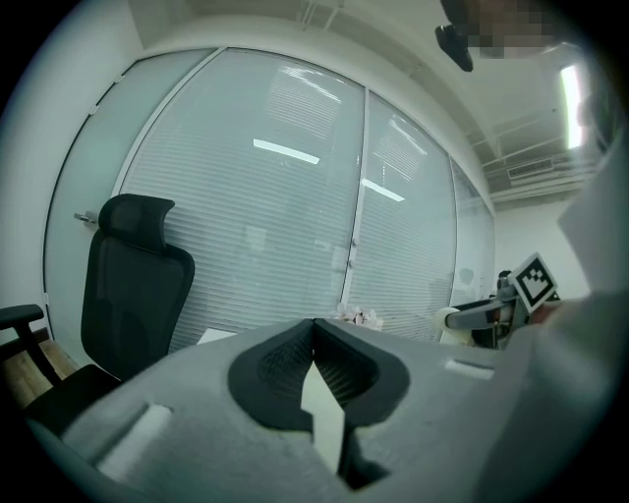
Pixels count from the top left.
If I'm looking through this camera, how far away is the spot at (x=208, y=294)?
Around 46.8 cm
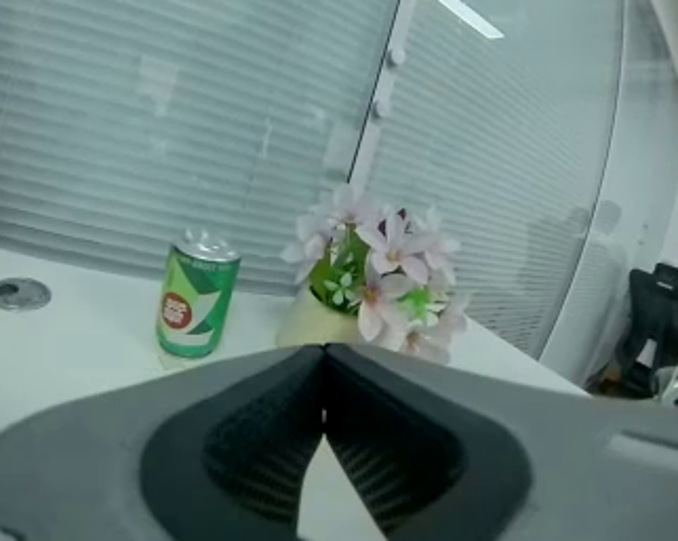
If I'm looking through this camera, how far away is the spot at (x=476, y=81)?
Around 55.9 cm
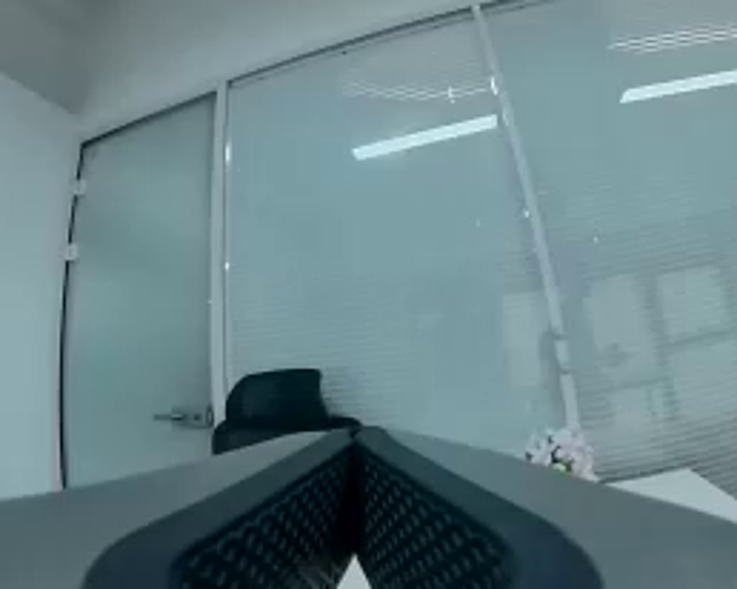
If I'm looking through this camera, how far away is the spot at (x=258, y=235)?
Around 151.2 cm
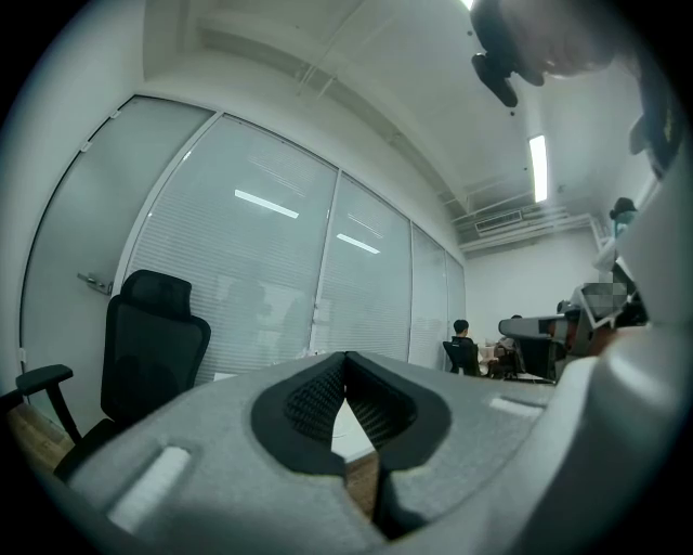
If I'm looking through this camera, how far away is the spot at (x=432, y=359)?
Around 180.9 cm
